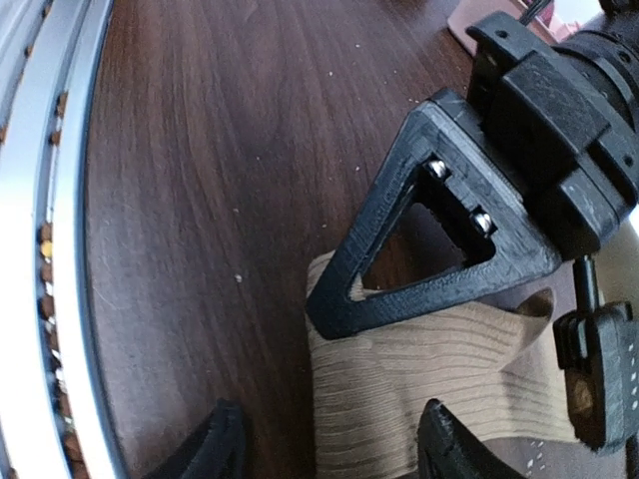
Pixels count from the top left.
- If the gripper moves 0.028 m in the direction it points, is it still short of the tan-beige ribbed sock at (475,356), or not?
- yes
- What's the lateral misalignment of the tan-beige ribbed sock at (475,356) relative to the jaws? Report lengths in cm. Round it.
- right by 7 cm
